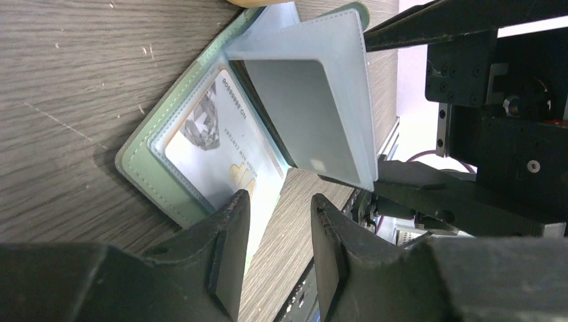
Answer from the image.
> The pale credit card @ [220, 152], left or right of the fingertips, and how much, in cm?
2.7 centimetres left
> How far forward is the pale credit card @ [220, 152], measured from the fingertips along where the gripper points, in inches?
around 0.3 inches
